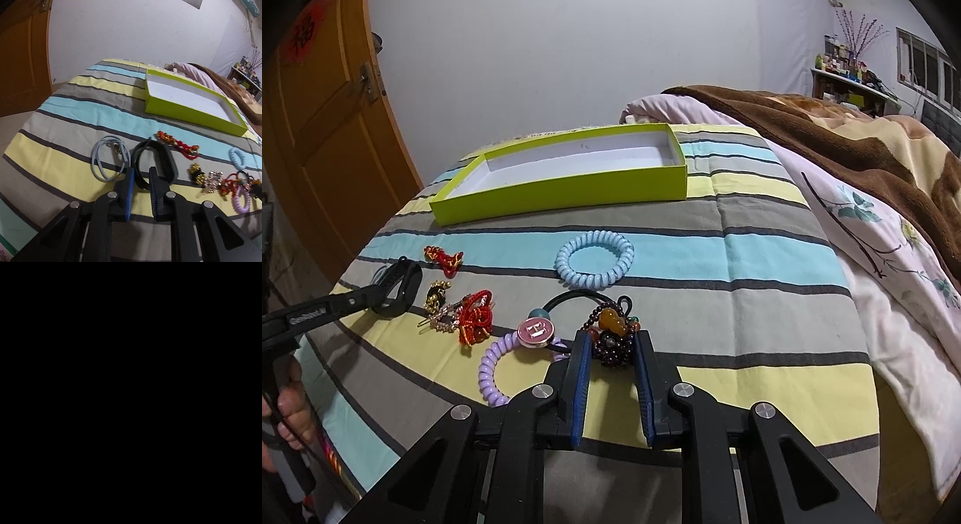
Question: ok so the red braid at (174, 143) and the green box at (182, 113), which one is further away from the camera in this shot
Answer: green box

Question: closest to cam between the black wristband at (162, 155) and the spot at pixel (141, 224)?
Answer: spot at pixel (141, 224)

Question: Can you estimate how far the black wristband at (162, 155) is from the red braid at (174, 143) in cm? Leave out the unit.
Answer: 3.0

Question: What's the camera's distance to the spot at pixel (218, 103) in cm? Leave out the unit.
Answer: 32.8

